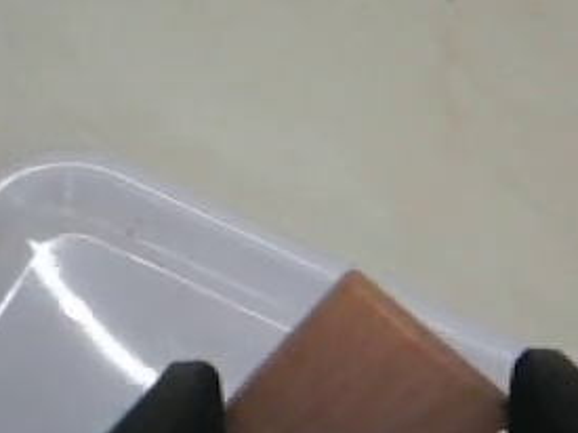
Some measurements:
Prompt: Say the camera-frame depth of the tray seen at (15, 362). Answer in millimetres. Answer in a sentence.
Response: The camera is separated from the tray seen at (15, 362) by 259 mm.

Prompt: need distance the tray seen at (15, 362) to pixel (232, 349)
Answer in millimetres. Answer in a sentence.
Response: The Euclidean distance from the tray seen at (15, 362) to pixel (232, 349) measures 53 mm.

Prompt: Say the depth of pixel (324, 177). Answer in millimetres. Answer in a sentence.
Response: From where the picture was taken, pixel (324, 177) is about 282 mm away.

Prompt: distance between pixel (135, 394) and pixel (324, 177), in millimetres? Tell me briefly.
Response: As the crow flies, pixel (135, 394) to pixel (324, 177) is 76 mm.

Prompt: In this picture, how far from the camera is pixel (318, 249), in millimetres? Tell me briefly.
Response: Judging by eye, pixel (318, 249) is 275 mm from the camera.

